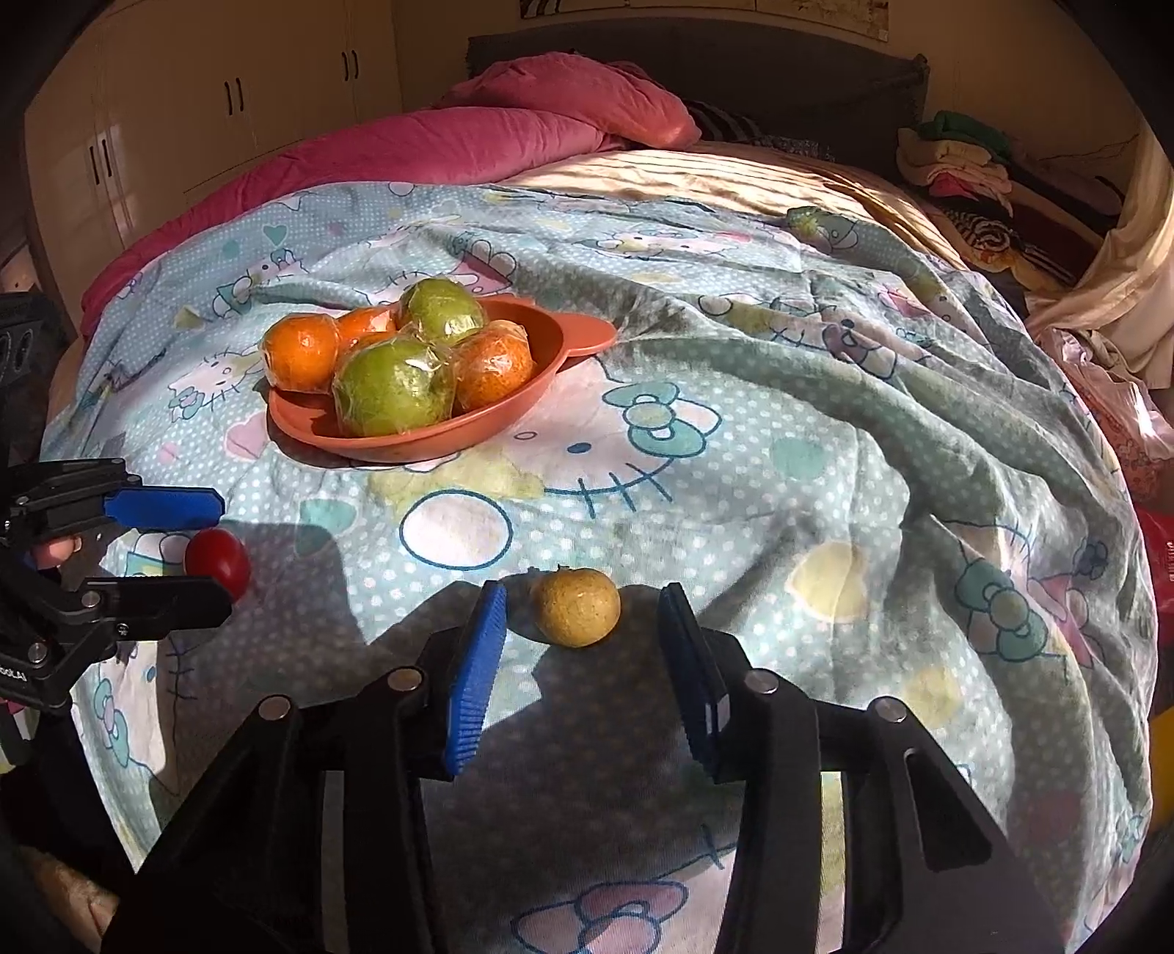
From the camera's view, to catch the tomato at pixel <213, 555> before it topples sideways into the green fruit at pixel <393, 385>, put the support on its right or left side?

Right.

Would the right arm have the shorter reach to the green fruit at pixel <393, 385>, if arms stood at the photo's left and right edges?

No.

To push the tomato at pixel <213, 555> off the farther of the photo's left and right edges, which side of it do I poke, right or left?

Left.

